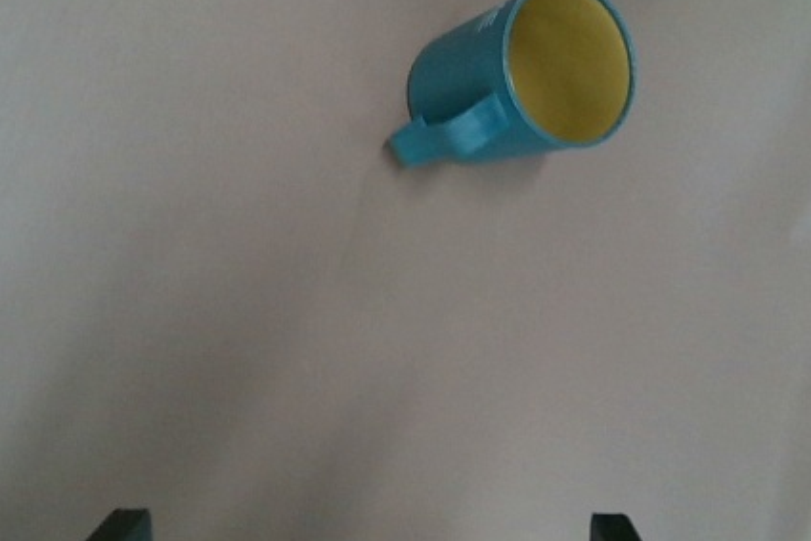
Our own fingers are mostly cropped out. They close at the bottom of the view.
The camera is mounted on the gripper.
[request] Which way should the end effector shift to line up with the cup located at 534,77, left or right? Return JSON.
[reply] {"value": "right"}
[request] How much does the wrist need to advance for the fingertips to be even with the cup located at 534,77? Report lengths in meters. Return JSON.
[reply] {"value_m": 0.236}
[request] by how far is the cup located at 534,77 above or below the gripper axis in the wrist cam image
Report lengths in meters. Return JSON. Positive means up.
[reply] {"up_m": 0.131}
